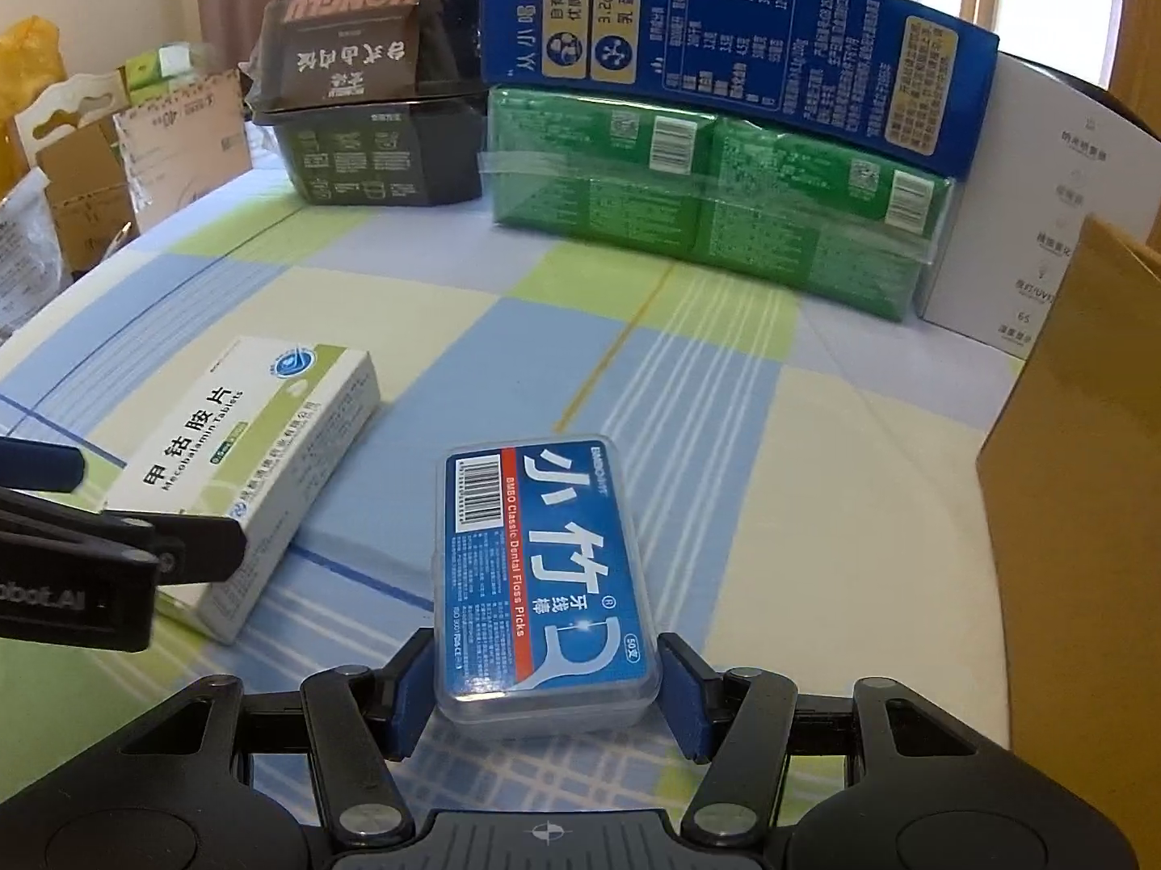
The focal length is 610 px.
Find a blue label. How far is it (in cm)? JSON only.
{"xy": [541, 603], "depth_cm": 13.2}
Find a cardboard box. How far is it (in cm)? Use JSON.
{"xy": [811, 52], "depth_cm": 21.8}
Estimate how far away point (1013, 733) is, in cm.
14.1
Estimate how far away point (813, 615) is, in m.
0.180
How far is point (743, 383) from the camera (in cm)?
25.8
